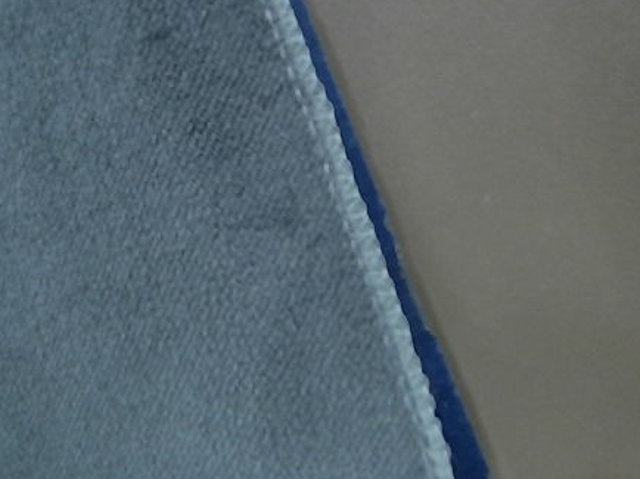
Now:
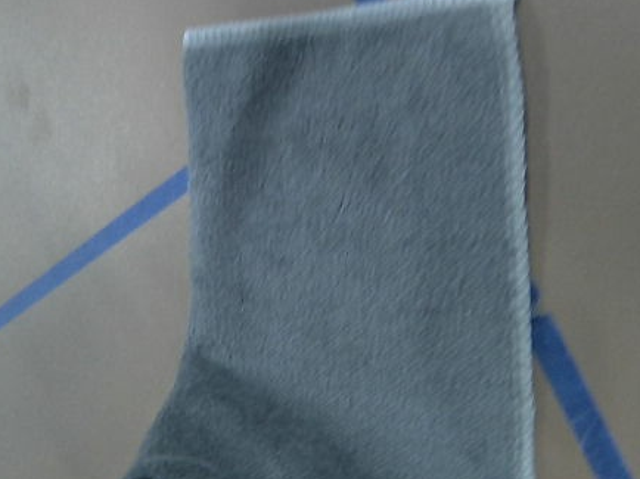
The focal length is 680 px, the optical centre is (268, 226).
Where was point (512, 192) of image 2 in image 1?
out of view
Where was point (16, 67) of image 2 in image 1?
out of view
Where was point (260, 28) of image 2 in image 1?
out of view
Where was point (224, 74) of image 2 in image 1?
out of view
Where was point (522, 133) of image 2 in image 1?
out of view
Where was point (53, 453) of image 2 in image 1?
out of view
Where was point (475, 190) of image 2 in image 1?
out of view
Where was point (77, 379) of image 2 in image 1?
out of view
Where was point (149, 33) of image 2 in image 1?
out of view
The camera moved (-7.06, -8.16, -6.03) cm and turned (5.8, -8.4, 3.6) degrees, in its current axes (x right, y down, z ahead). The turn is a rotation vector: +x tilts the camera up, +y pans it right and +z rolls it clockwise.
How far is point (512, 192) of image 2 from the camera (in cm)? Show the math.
Same point in image 1: out of view, so can't triangulate
Estimated depth ~ 21.0 cm
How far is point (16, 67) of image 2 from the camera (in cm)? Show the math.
Same point in image 1: out of view, so can't triangulate
Estimated depth ~ 34.3 cm
